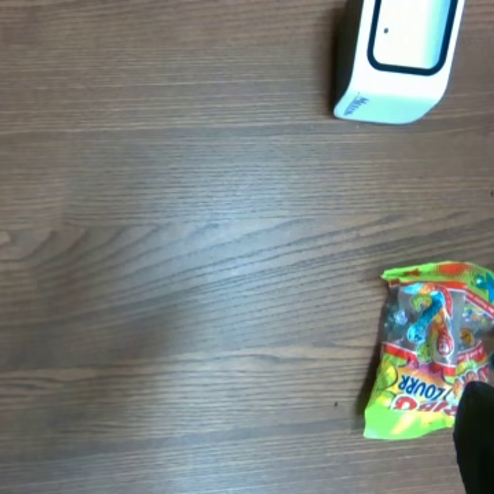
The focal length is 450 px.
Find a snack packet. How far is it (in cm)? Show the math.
Pixel: (452, 301)
Endpoints: (440, 428), (460, 262)
Apparent size = √((460 - 440)² + (428 - 262)²) = 167 px
Real size ≈ 15.9 cm
Depth = focal length × real size / apparent size = 450 × 15.9 / 167 = 42.8 cm
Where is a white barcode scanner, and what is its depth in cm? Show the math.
Pixel: (397, 36)
Endpoints: (338, 54), (450, 64)
Apparent size = √((450 - 338)² + (64 - 54)²) = 112 px
Real size ≈ 9.7 cm
Depth = focal length × real size / apparent size = 450 × 9.7 / 112 = 39.0 cm
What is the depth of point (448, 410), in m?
0.41
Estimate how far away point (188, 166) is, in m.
0.42
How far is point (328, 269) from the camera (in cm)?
43.2
